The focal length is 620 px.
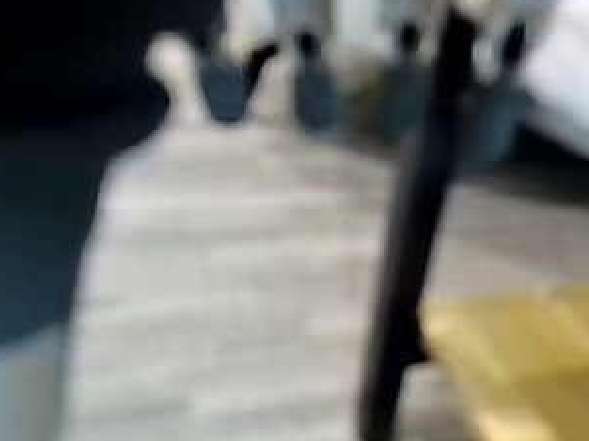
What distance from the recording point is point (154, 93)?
0.229ft

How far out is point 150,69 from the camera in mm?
68

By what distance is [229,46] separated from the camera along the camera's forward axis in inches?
6.19

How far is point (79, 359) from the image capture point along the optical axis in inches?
17.81

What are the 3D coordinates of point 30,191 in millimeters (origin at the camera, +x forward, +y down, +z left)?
(69, -3, 27)

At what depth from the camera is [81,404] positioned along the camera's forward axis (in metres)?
0.423

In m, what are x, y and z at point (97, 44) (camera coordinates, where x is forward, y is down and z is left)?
(0.062, -0.017, 0.018)

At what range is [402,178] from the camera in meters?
0.373

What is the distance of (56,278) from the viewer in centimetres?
8.6

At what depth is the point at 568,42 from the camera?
0.658ft

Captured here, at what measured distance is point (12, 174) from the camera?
0.215 feet
